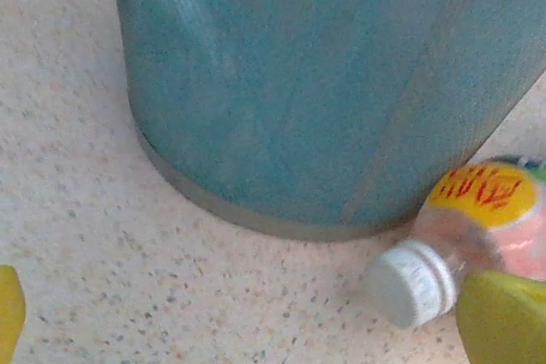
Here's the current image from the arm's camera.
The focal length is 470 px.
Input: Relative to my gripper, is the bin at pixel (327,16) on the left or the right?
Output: Right, as far as I can tell.
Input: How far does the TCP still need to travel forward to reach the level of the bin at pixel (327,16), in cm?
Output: Roughly 7.9 cm ahead of the tips.
